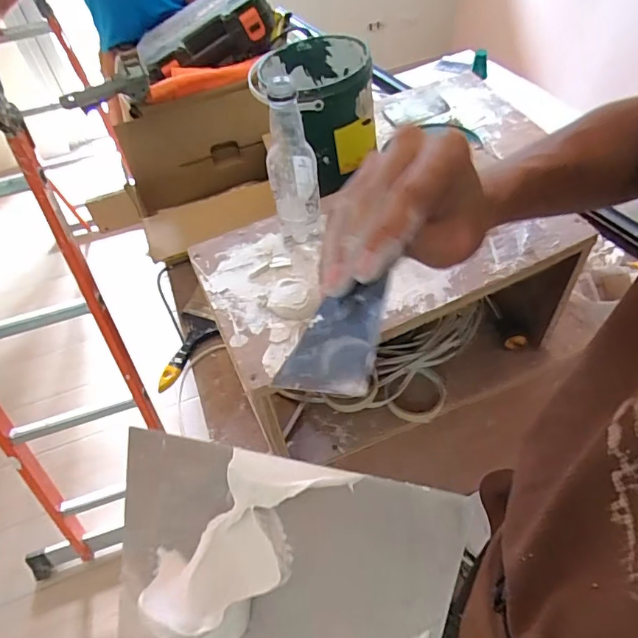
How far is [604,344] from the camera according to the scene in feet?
1.088

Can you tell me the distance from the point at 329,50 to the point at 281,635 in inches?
29.99

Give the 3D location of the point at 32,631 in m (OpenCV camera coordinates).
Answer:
(-0.699, 0.758, 1.227)

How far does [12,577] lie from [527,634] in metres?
1.454

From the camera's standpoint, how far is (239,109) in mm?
929

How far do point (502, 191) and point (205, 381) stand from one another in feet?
1.911

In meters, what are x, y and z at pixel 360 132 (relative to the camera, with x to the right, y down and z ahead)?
(0.061, -0.278, 0.700)

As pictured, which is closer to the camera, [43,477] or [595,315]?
[595,315]

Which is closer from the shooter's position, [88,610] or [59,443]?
[88,610]

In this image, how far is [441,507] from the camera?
0.169 m

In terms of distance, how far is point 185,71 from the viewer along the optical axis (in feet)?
2.882

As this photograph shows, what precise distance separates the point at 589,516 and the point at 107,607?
1323 millimetres

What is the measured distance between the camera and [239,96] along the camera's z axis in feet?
2.981

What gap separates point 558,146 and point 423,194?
7.68 inches

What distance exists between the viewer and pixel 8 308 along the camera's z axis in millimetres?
2124

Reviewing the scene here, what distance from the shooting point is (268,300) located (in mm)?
539

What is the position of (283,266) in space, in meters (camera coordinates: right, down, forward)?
(-0.043, -0.064, 0.569)

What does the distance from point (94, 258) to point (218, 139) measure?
1.375m

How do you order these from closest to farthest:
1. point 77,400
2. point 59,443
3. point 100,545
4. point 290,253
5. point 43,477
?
point 290,253 < point 43,477 < point 100,545 < point 59,443 < point 77,400

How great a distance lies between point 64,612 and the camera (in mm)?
1251

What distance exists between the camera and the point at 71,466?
1483 mm

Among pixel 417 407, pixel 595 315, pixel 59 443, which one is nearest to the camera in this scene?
pixel 417 407

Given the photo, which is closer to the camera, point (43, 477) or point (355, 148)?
point (355, 148)
